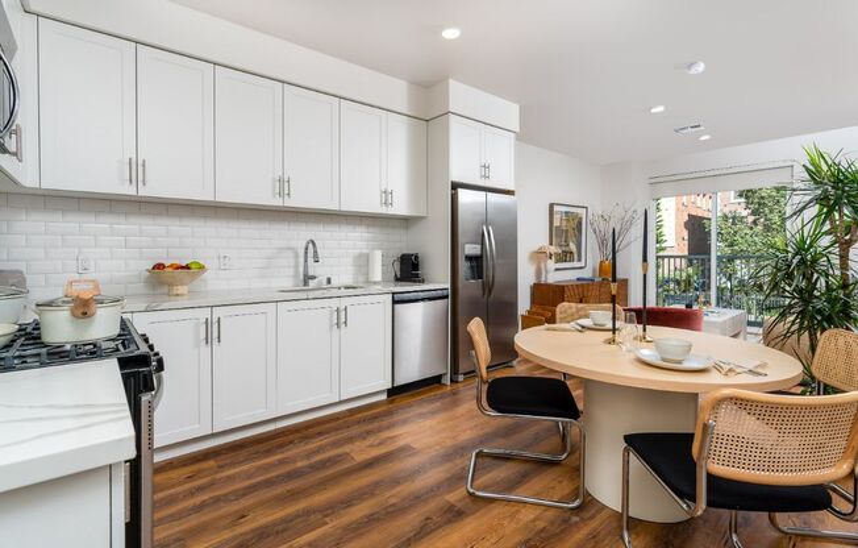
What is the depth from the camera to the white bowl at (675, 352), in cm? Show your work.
Opposite edges: (654, 344), (691, 348)
Physical size across the line of sight ≈ 14.5 cm
Size in the image = √((691 - 654)² + (348 - 344)²) = 37 px
Focal length ≈ 430 px
Distance = focal length · physical size / size in the image = 430 · 14.5 / 37 = 168.5 cm
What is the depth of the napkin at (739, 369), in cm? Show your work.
Opposite edges: (712, 367), (763, 369)
Physical size across the line of sight ≈ 19.2 cm
Size in the image = √((763 - 712)² + (369 - 367)²) = 51 px
Distance = focal length · physical size / size in the image = 430 · 19.2 / 51 = 161.9 cm
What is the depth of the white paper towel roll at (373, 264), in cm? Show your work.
Opposite edges: (375, 249), (374, 282)
Physical size across the line of sight ≈ 28.2 cm
Size in the image = √((375 - 374)² + (282 - 249)²) = 33 px
Distance = focal length · physical size / size in the image = 430 · 28.2 / 33 = 367.5 cm
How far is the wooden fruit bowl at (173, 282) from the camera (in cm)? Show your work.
Opposite edges: (148, 273), (205, 272)
Physical size across the line of sight ≈ 35.7 cm
Size in the image = √((205 - 148)² + (273 - 272)²) = 57 px
Distance = focal length · physical size / size in the image = 430 · 35.7 / 57 = 269.3 cm
